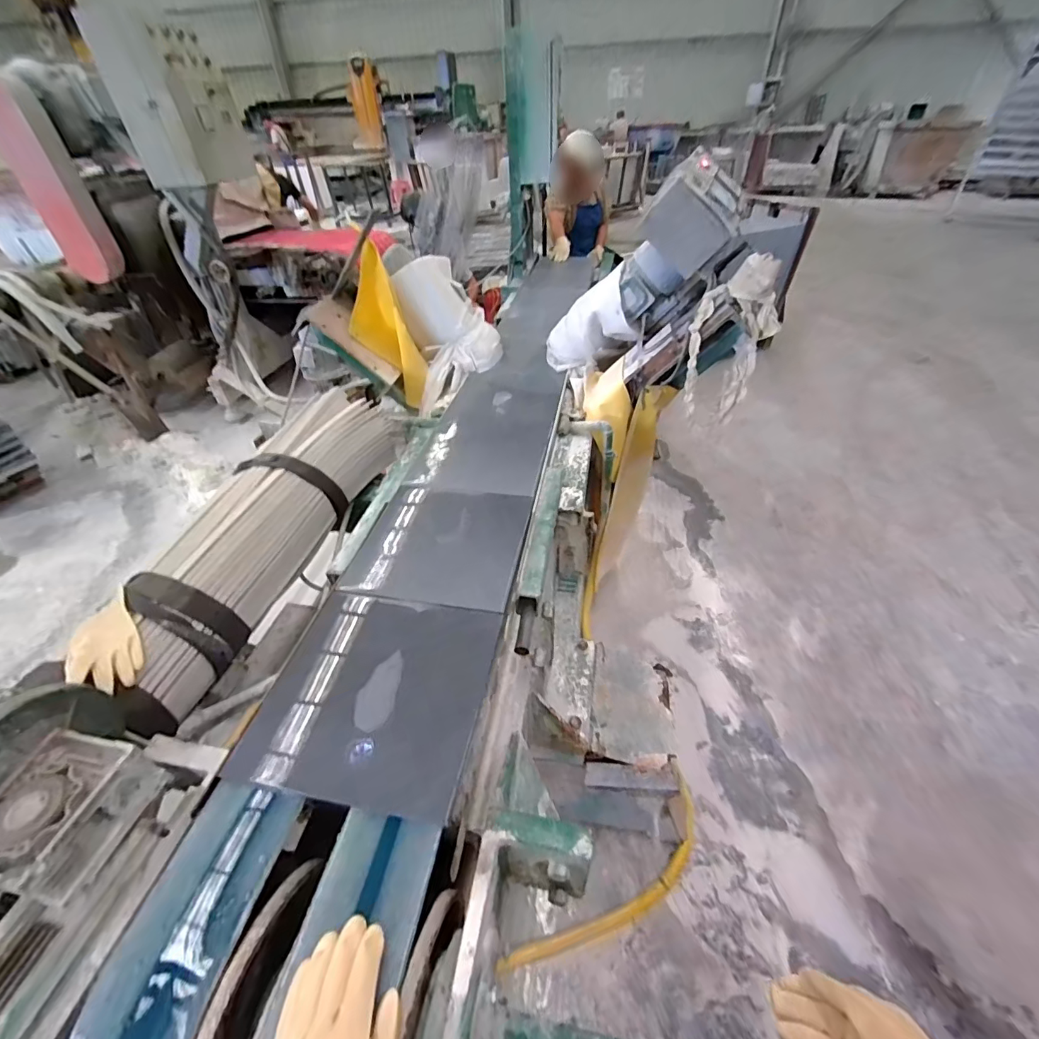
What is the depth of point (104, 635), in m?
0.800
